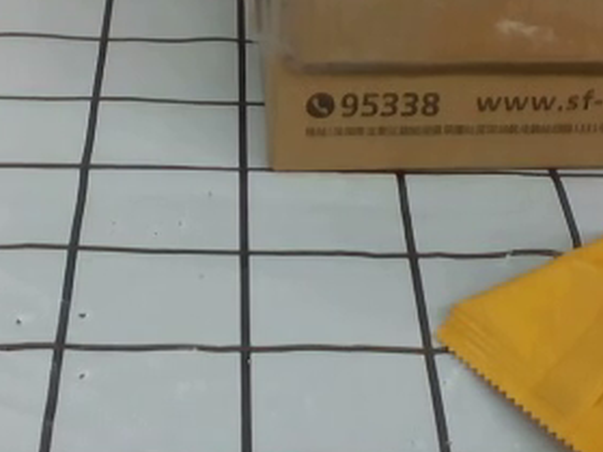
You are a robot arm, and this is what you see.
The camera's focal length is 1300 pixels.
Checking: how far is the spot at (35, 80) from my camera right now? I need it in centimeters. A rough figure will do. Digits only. 43
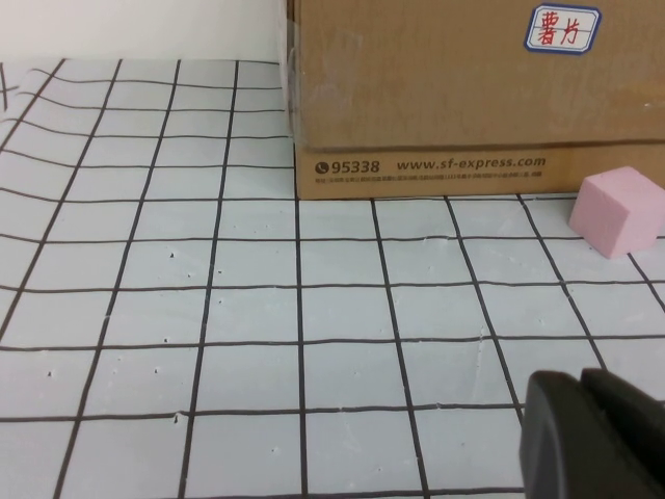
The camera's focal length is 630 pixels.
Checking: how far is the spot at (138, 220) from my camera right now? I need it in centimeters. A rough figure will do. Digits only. 38
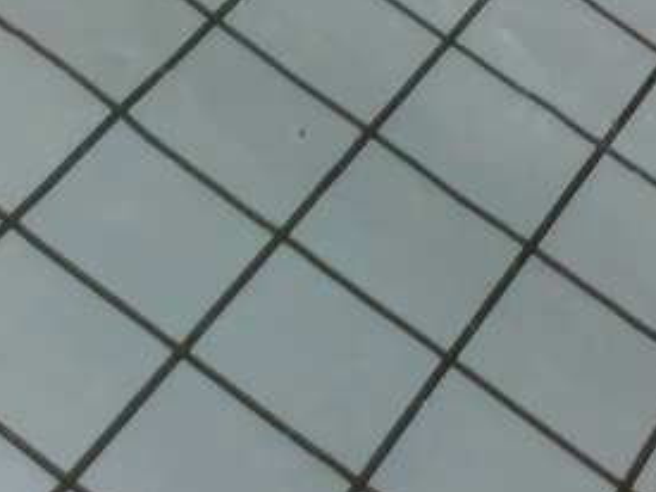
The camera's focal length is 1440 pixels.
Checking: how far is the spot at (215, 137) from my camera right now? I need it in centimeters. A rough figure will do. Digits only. 34
